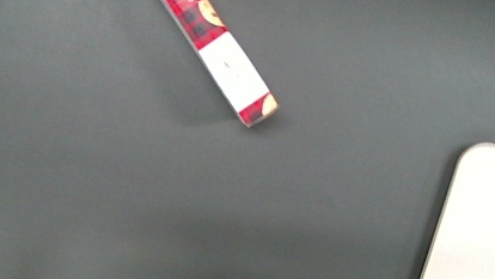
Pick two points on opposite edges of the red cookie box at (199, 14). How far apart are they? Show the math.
Actual size ≈ 3.9 cm
Opposite edges: (180, 28), (212, 7)
Apparent size = sqrt((212 - 180)^2 + (28 - 7)^2) = 38 px
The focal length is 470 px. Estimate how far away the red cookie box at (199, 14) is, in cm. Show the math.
Depth = focal length * actual size / apparent size = 470 * 3.9 / 38 = 48.2 cm
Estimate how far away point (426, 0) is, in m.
0.540
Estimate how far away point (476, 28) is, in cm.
54.7
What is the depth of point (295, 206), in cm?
56.9
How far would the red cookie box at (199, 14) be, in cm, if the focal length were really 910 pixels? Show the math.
Depth = focal length * actual size / apparent size = 910 * 3.9 / 38 = 93.4 cm
